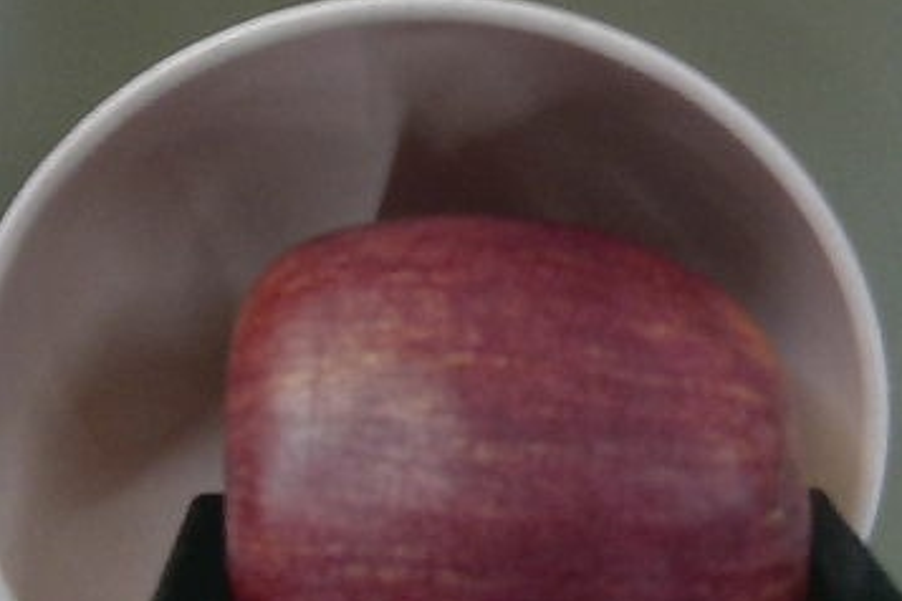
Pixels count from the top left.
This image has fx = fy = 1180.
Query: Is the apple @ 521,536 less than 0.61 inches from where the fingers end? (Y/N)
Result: N
